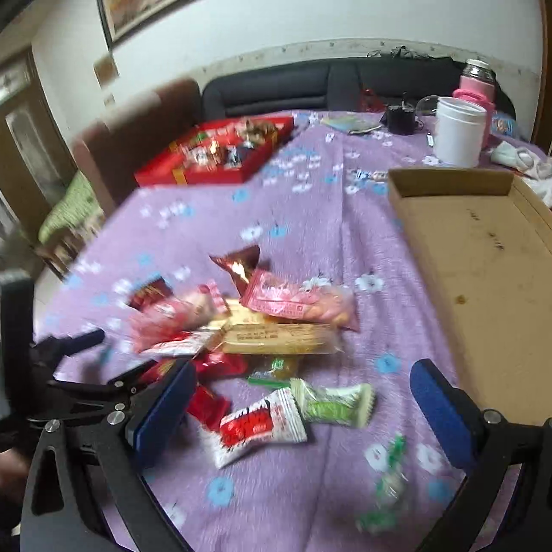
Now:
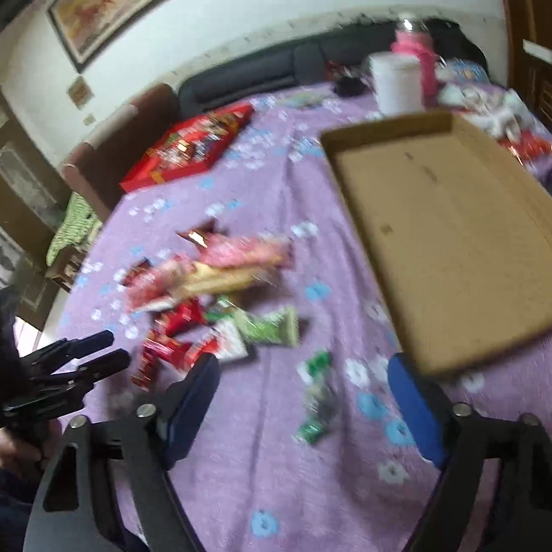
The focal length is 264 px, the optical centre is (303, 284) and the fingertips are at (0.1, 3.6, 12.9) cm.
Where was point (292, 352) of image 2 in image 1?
[358, 433]
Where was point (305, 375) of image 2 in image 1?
[373, 461]
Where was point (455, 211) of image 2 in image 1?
[518, 286]
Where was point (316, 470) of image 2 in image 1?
out of view
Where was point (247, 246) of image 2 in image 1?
[308, 297]
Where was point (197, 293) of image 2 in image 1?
[239, 347]
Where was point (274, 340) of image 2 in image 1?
[342, 422]
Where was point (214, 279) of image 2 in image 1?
[260, 332]
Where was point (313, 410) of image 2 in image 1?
[391, 501]
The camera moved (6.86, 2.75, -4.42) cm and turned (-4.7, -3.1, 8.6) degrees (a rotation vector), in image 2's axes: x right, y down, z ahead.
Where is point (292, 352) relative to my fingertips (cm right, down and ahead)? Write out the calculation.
Same point in image 1: (358, 433)
Lens distortion: too large to triangulate
Depth by eye ≈ 20.6 cm
Right of the camera = (x − centre x) × depth / focal length = (292 − 303) × 20.6 / 264 = -0.9 cm
Down from the camera = (y − centre y) × depth / focal length = (352 − 284) × 20.6 / 264 = 5.3 cm
From the fingertips = (right, down, depth) − fingertips = (-0.9, 5.3, 20.6) − (0.1, 3.6, 12.9) = (-1.0, 1.7, 7.7) cm
Between the fingers? no
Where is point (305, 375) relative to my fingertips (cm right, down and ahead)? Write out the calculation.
Same point in image 1: (373, 461)
Lens distortion: too large to triangulate
Depth by eye ≈ 19.2 cm
Right of the camera ≈ 0.1 cm
Down from the camera ≈ 6.9 cm
From the fingertips = (right, down, depth) − fingertips = (0.1, 6.9, 19.2) − (0.1, 3.6, 12.9) = (0.0, 3.3, 6.3) cm
Between the fingers? no
